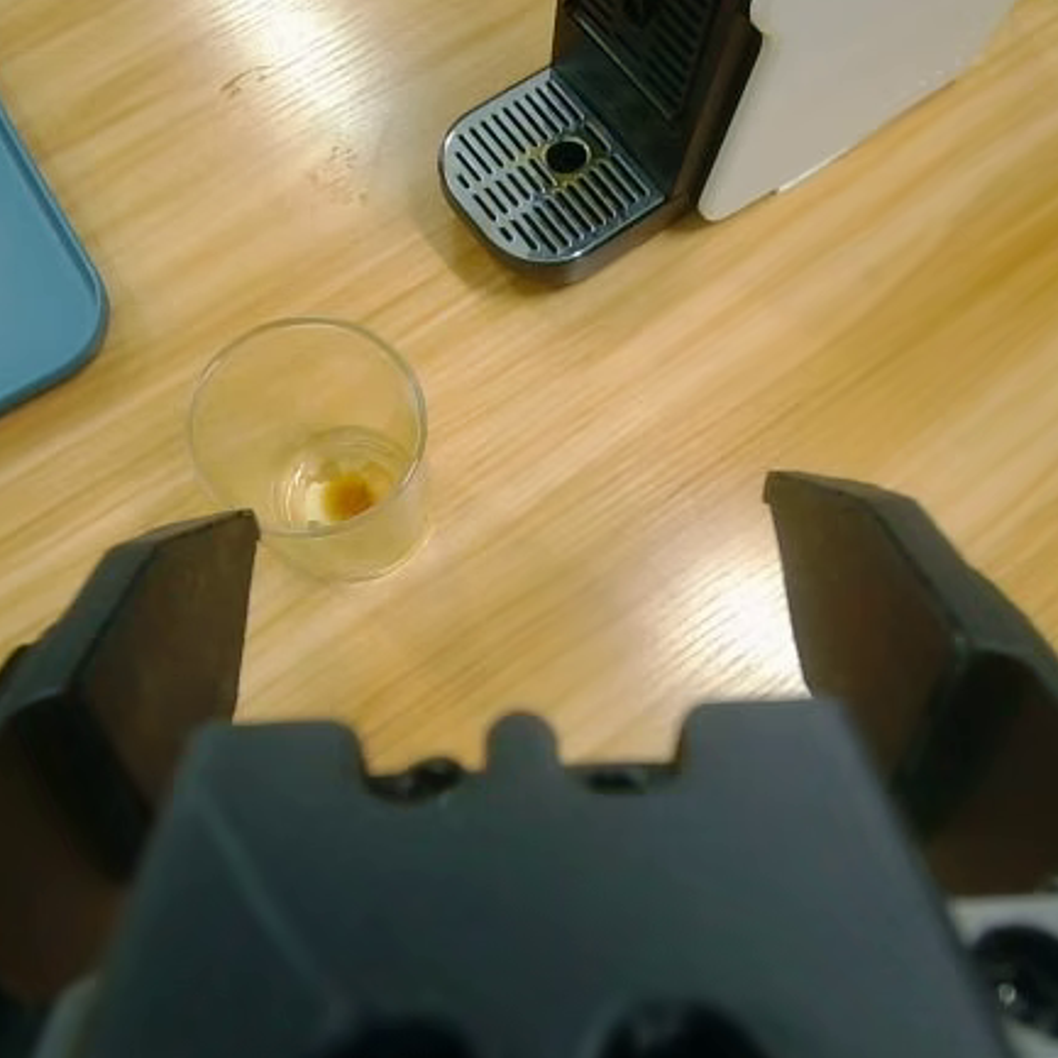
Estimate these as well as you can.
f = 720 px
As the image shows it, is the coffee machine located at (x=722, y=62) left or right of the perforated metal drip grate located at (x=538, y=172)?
Right
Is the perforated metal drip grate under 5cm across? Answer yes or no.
No
